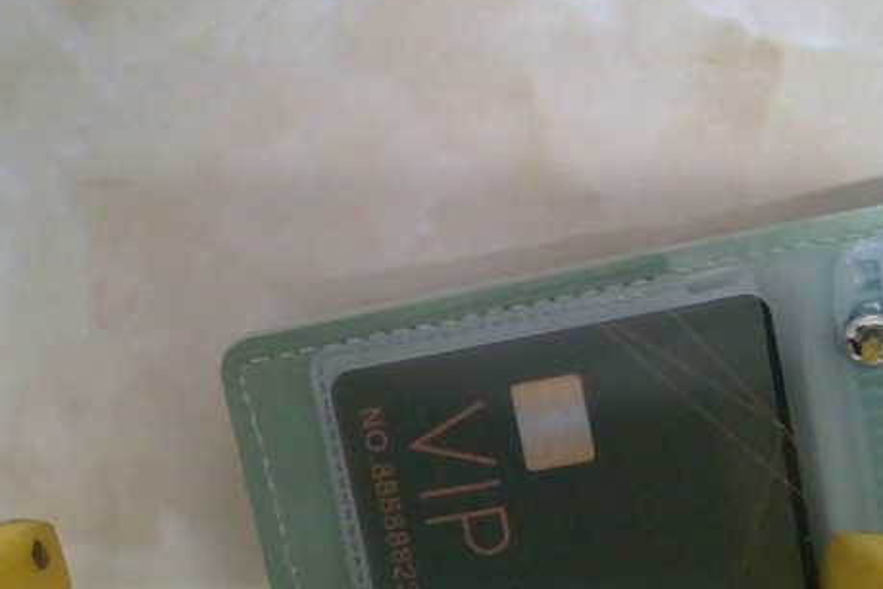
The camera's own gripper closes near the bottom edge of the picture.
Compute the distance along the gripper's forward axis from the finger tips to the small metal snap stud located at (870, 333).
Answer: 10 millimeters more.
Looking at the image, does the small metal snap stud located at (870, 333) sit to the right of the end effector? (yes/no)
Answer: Yes.
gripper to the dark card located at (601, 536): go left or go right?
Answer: From what I can see, right.
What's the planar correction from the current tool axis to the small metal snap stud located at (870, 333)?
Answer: It's 52 millimeters to the right and 27 millimeters up.
